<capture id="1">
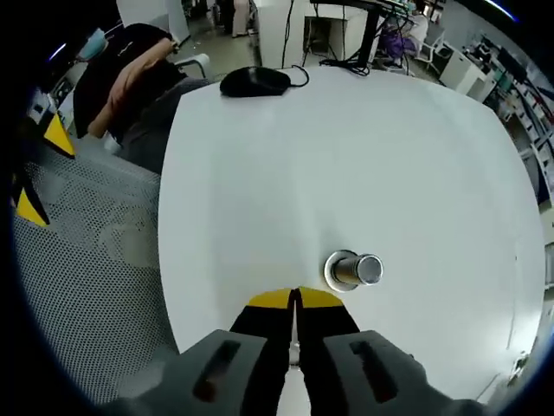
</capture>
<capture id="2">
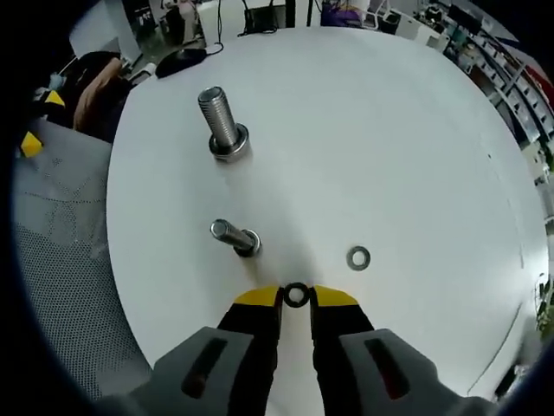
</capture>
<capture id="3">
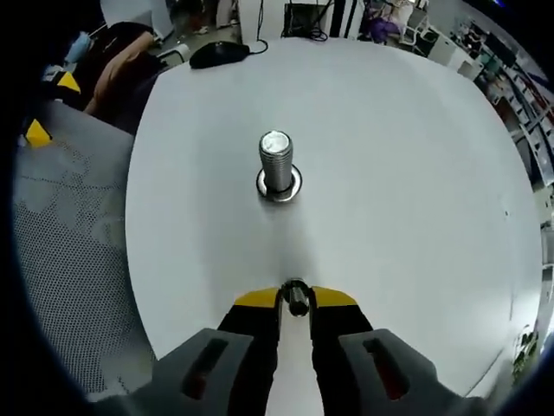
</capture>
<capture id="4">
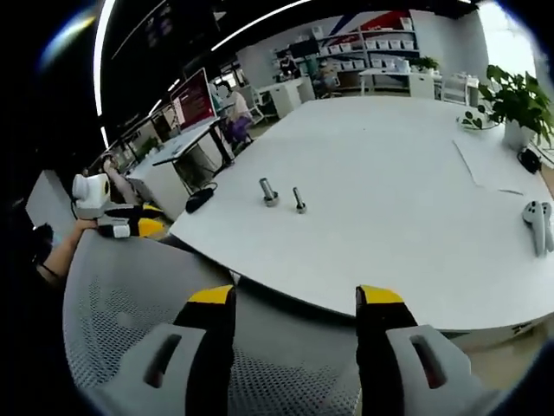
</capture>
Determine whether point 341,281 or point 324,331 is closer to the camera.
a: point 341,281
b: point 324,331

b

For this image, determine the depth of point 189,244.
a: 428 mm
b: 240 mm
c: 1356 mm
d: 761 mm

a

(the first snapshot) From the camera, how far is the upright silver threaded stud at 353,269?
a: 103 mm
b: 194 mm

a

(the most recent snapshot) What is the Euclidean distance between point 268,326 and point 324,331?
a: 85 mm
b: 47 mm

a

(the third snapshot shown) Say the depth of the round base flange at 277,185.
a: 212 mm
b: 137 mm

b

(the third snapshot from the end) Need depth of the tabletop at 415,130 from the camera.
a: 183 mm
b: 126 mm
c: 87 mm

a

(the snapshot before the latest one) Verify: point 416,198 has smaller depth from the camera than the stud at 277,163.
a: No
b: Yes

a

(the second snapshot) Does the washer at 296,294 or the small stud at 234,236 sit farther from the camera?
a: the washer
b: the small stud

a

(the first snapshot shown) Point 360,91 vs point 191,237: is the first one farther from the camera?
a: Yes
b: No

a

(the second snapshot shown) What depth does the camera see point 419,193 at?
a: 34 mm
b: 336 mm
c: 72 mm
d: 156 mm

d

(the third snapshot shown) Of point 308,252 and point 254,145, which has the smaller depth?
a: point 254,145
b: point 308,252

b

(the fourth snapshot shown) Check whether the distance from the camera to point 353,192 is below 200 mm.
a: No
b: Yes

a

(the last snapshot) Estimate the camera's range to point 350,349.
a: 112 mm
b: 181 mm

b

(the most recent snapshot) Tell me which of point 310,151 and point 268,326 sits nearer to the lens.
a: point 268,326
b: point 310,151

a

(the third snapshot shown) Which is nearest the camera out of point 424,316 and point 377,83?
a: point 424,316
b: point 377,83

a

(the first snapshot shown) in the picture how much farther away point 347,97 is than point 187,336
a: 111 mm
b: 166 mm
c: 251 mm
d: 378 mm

a

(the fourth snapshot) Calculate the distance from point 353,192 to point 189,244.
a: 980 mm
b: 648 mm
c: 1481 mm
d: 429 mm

d

